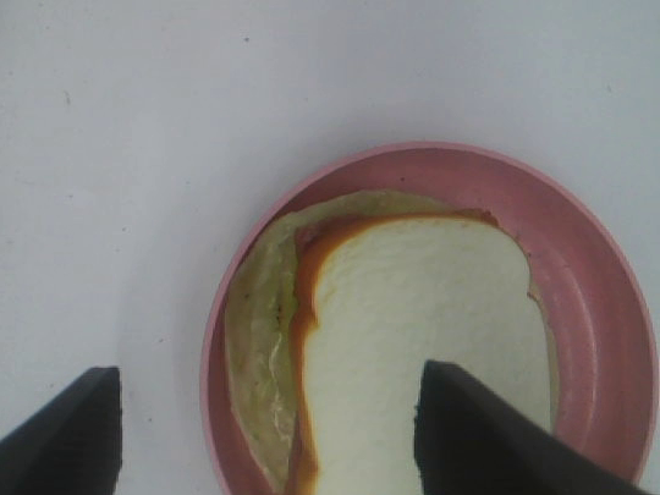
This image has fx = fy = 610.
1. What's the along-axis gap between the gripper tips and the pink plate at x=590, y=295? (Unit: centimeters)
16.3 centimeters
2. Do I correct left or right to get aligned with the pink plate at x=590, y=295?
Right
